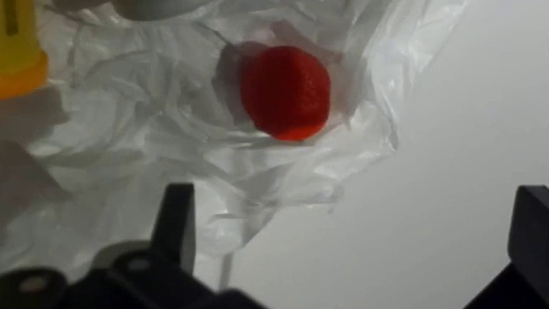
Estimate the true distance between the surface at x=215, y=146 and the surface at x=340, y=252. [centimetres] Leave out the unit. 20.8
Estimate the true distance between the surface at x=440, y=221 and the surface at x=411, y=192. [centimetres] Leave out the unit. 6.8
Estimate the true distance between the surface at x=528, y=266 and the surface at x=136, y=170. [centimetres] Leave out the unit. 16.9
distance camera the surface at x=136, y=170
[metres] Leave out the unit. 0.266
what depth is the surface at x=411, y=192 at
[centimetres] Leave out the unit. 45.8
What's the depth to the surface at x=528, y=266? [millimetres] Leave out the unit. 157
